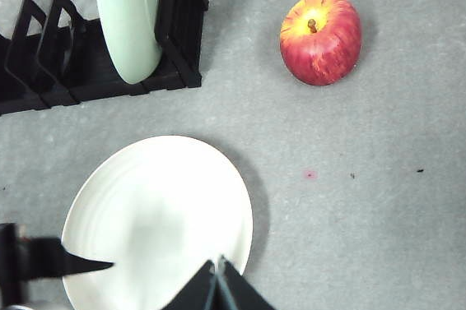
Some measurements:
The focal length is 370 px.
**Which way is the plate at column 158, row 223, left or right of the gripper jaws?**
Left, I think.

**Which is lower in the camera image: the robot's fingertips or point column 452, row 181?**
In the camera image, the robot's fingertips appear lower than point column 452, row 181.

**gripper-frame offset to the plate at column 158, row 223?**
Move the gripper 6.4 cm left, 9.1 cm down and 22.9 cm forward.

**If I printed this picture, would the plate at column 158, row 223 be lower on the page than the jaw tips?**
No.

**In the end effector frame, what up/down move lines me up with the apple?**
8.2 cm up.

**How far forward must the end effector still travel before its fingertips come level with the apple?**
22.3 cm.

